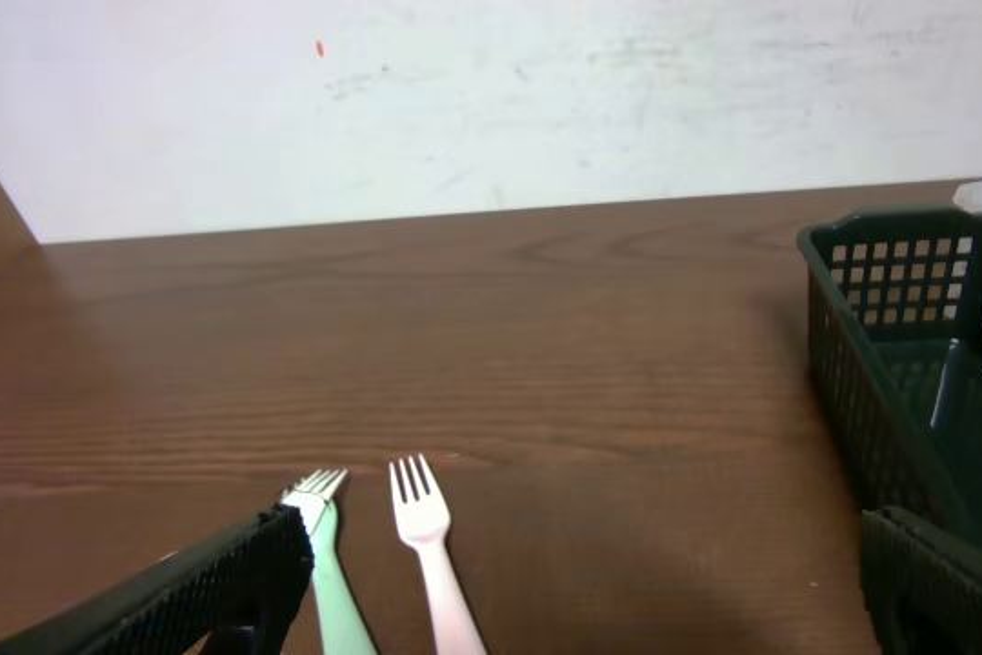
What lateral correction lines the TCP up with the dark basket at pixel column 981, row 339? I'd say 25.4cm right.
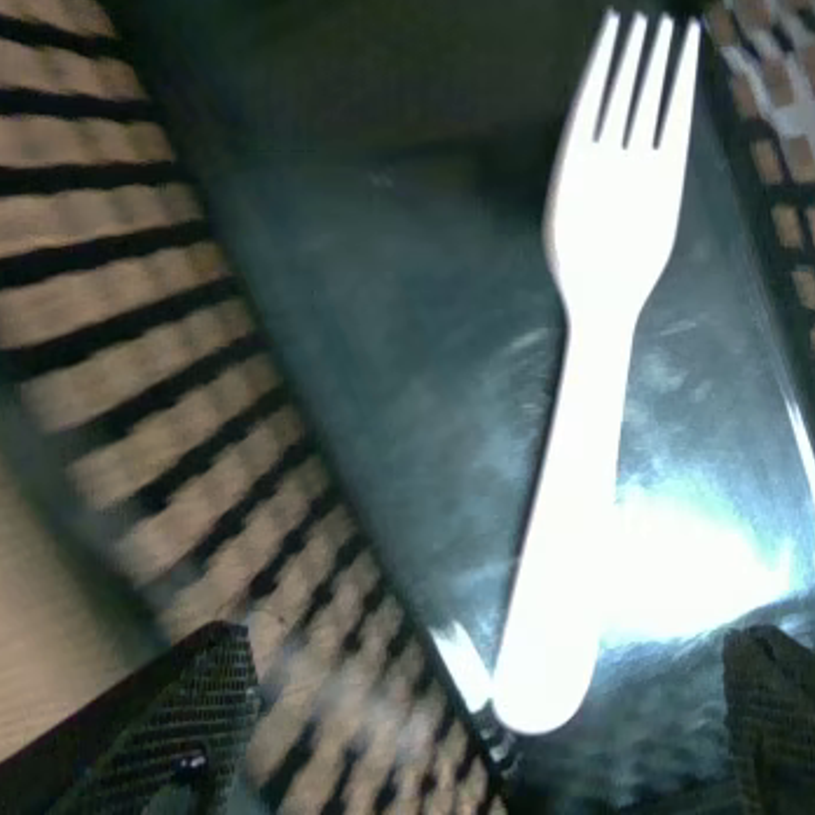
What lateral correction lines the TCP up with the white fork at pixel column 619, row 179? I'd say 3.0cm right.
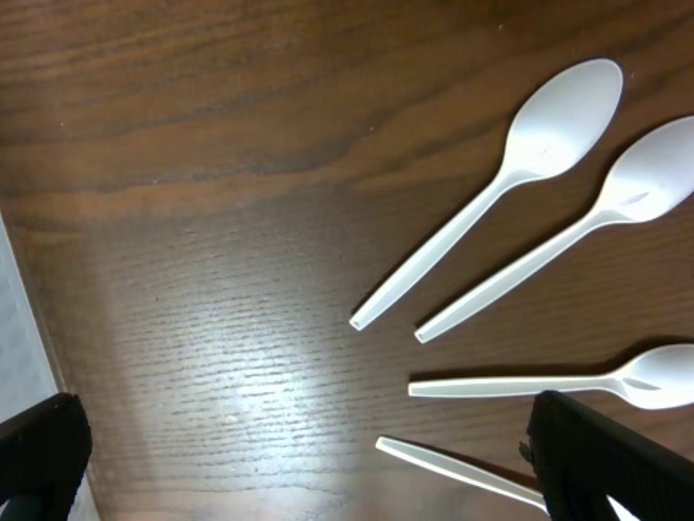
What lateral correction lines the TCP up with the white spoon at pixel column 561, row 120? I'd say 11.6cm right.
